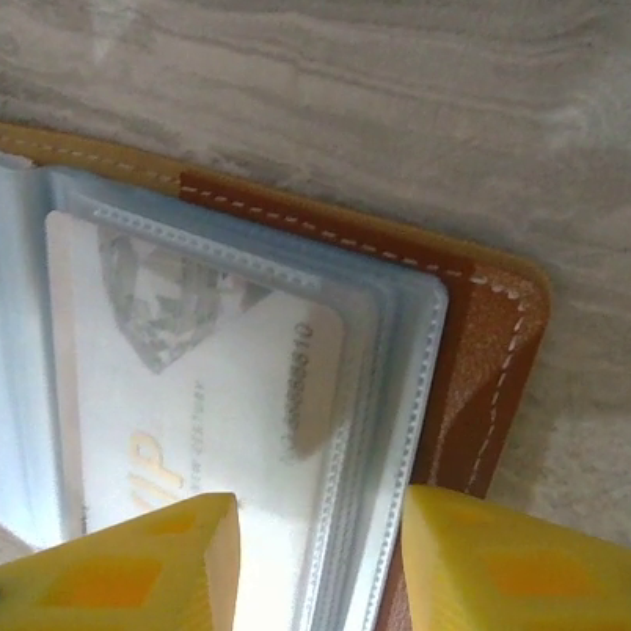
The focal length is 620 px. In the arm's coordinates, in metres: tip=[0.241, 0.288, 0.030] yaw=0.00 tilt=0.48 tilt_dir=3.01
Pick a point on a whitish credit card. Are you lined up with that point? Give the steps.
Whitish credit card: pixel (198, 371)
Spot straight below the gripper: (336, 497)
Error right in the image ~ -0.024 m
Error up in the image ~ 0.018 m
Image right, in the arm's axes = (cos(yaw), sin(yaw)) = (cos(0.00), sin(0.00)) = (1.000, 0.000)
Image up, in the arm's axes = (-sin(yaw), cos(yaw)) = (0.000, 1.000)
Move = error right * image right + error up * image up = -0.024 * (1.000, 0.000) + 0.018 * (0.000, 1.000) = (-0.024, 0.018) m
Goal = tip + move = (0.241, 0.288) + (-0.024, 0.018) = (0.217, 0.306) m
Distance to move = sqrt((-0.024)**2 + 0.018**2) = 0.030 m
Lined up (within 0.02 m)? 0.030 >= 0.02, so no
